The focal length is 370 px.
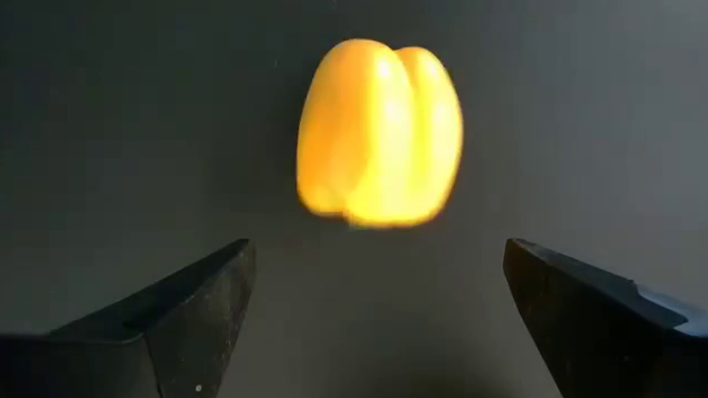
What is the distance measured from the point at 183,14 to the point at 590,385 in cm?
23.1

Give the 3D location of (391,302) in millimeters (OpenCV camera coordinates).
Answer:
(24, 67, 237)

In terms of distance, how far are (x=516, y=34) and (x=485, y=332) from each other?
0.630 feet

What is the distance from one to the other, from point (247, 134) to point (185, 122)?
0.035m

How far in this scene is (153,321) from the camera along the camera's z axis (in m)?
0.061

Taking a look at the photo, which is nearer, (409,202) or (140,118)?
(409,202)

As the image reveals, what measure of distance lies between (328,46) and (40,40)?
0.151 metres

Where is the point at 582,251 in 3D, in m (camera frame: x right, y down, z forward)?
(0.155, 0.036, 0.247)

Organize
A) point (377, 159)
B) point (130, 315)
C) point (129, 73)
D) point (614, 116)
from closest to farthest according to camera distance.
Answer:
point (130, 315), point (377, 159), point (129, 73), point (614, 116)

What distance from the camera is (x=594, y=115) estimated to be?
0.760ft

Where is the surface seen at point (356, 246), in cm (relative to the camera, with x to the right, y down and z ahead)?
(0.2, 2.9, 22.9)

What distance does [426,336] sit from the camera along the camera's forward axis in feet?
0.801

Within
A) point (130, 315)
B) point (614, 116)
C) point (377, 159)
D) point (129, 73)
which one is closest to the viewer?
point (130, 315)

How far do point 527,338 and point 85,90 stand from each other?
314 millimetres

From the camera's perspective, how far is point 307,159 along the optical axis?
0.160 meters

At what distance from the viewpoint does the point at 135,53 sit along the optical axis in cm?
19.6

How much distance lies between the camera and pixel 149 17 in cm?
19.4

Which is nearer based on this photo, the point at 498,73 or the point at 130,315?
the point at 130,315

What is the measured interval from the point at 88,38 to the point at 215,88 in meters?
0.069

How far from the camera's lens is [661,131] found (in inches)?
9.39

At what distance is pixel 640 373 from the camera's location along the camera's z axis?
63mm

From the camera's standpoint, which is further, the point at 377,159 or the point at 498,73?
the point at 498,73

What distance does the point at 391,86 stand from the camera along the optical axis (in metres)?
0.145
